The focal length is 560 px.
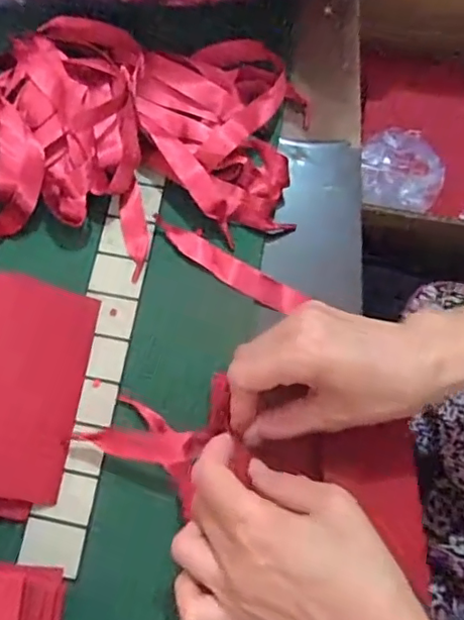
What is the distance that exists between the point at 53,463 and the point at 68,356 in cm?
7.1

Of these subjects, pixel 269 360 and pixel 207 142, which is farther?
pixel 207 142

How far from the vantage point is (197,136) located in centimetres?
43.2

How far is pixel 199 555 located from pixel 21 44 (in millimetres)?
385

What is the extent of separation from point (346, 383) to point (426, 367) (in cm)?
4.7

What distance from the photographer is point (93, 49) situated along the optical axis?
1.428 feet

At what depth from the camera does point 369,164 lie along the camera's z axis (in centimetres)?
67.9

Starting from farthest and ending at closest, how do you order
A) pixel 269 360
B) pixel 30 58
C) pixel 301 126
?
pixel 301 126, pixel 30 58, pixel 269 360

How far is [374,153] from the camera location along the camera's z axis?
2.256 ft

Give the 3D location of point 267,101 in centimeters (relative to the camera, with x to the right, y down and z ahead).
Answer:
(2.6, -16.1, 41.9)

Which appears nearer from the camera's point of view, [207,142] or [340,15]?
[207,142]

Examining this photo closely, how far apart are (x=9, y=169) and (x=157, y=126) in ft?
0.389

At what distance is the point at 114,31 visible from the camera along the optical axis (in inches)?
17.02

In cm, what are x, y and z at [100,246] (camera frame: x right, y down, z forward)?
(-10.3, -5.0, 42.4)

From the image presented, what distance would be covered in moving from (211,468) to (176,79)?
0.960 feet

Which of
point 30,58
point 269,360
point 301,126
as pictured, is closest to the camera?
point 269,360

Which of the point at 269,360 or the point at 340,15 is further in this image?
the point at 340,15

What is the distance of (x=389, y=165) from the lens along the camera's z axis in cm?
67.8

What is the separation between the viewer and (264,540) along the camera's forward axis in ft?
0.948

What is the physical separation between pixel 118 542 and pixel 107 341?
13.1 cm

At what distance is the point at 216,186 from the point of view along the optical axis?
1.374 feet

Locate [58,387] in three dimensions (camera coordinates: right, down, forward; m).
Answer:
(-0.123, 0.052, 0.393)

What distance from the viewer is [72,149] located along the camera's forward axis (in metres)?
0.405
